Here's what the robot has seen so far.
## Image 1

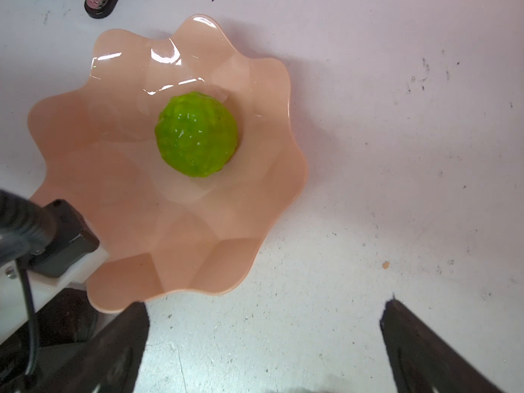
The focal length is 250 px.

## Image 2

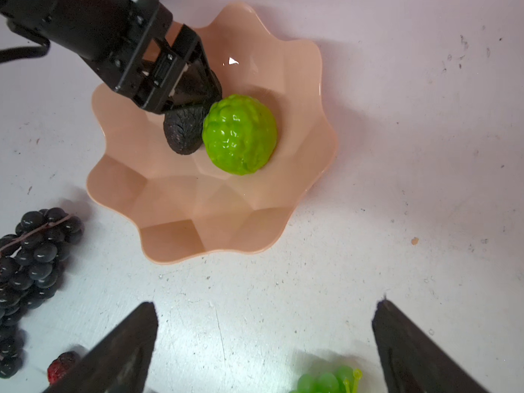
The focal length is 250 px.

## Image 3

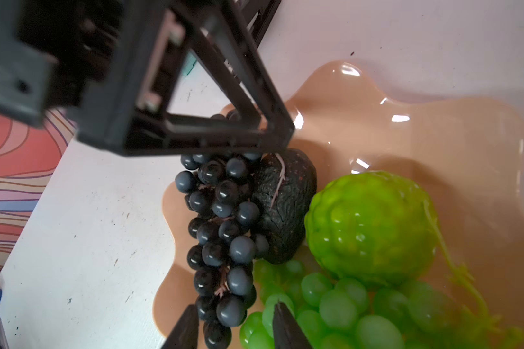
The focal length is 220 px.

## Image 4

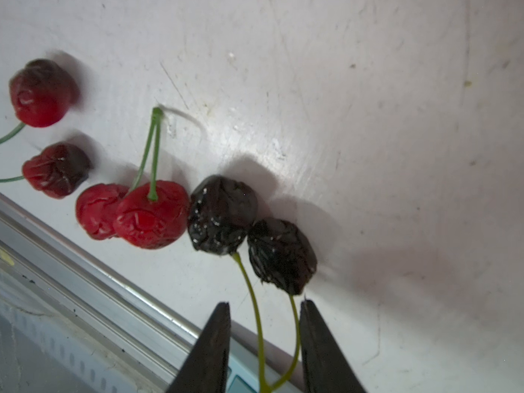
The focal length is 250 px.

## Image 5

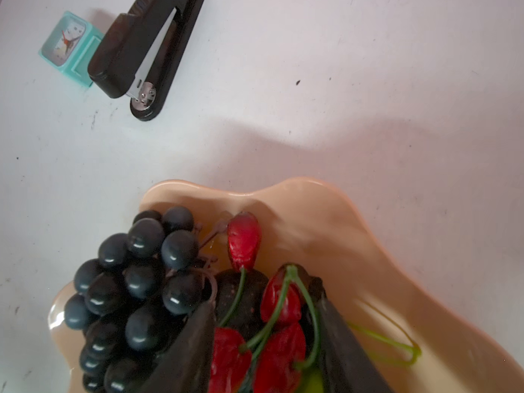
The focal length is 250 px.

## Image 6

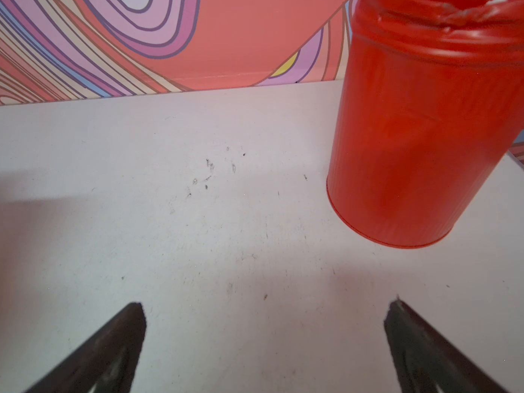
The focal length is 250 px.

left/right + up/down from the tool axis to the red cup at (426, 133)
right: 8.2 centimetres and up: 4.6 centimetres
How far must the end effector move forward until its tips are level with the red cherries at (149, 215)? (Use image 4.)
roughly 2.3 centimetres
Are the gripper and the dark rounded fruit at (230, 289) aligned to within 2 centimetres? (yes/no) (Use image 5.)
no
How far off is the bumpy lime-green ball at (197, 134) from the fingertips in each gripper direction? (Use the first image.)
left: 5.5 centimetres, up: 1.7 centimetres and forward: 14.2 centimetres
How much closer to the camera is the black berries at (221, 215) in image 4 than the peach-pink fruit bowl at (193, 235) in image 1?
15.6 centimetres
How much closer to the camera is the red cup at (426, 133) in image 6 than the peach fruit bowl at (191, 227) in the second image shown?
12.8 centimetres
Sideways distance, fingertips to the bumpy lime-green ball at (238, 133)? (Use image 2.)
left: 2.2 centimetres
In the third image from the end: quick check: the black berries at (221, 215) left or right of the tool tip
left
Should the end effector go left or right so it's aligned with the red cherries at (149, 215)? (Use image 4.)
left
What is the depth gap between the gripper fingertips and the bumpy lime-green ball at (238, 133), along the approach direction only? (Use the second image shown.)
roughly 15.6 centimetres
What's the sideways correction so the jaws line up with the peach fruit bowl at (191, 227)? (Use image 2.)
left: 7.2 centimetres
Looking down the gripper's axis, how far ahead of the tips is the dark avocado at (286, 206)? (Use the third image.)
roughly 7.5 centimetres
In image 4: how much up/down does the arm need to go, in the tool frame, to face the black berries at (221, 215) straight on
up: 3.4 centimetres
